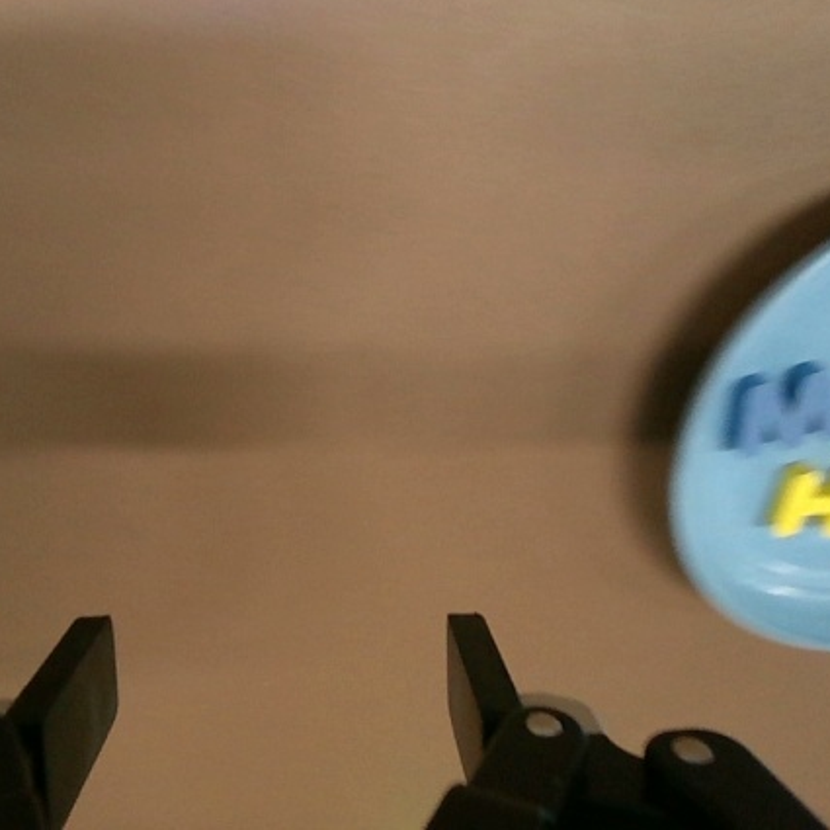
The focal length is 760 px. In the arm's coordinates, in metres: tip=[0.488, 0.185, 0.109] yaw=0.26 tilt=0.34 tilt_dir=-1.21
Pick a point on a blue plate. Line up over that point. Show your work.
Blue plate: pixel (815, 444)
Going straight down, the gripper lands at: (285, 394)
Offset right in the picture: about 0.201 m
Offset up in the picture: about -0.028 m
Picture right, in the arm's axes = (cos(yaw), sin(yaw)) = (cos(0.26), sin(0.26)) = (0.966, 0.257)
Picture up, in the arm's axes = (-sin(yaw), cos(yaw)) = (-0.257, 0.966)
Move = offset right * picture right + offset up * picture up = 0.201 * (0.966, 0.257) + (-0.028) * (-0.257, 0.966) = (0.201, 0.025) m
New position = tip + move = (0.488, 0.185) + (0.201, 0.025) = (0.689, 0.210) m
Distance to move = sqrt(0.201^2 + 0.025^2) = 0.203 m
Already lined up (within 0.02 m)? 0.203 >= 0.02, so no
